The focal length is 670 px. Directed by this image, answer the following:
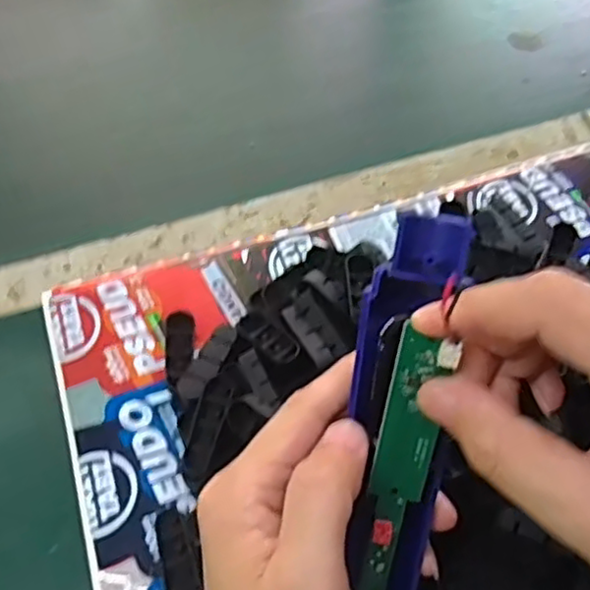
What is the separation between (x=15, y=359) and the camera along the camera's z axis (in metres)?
0.39

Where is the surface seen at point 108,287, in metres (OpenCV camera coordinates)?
(-0.110, -0.005, 0.401)

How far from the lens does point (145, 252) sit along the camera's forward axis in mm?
439

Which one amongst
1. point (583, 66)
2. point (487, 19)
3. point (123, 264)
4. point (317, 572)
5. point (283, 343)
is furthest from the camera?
point (487, 19)

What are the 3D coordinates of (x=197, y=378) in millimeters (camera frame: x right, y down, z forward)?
(-50, 43, 352)

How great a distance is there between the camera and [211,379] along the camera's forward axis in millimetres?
349

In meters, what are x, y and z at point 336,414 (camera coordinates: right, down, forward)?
(0.015, 0.043, 0.245)

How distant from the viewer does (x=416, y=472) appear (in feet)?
0.79

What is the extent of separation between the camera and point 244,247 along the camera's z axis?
42.5 centimetres

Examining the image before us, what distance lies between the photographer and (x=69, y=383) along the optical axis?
37.2 centimetres

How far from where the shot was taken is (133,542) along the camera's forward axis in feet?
1.09

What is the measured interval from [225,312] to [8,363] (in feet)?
0.41

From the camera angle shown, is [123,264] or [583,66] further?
[583,66]

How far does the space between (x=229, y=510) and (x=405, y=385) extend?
7.2 centimetres

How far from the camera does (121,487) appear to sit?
1.133 feet

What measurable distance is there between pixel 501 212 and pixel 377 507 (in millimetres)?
240

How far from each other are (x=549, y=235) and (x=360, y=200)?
0.417 feet

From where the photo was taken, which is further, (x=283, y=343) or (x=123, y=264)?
(x=123, y=264)

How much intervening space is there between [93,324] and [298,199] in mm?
162

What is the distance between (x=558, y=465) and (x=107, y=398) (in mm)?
248

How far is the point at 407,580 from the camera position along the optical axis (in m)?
0.26

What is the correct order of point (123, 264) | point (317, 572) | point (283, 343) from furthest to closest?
point (123, 264) > point (283, 343) > point (317, 572)

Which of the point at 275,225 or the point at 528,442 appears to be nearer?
the point at 528,442
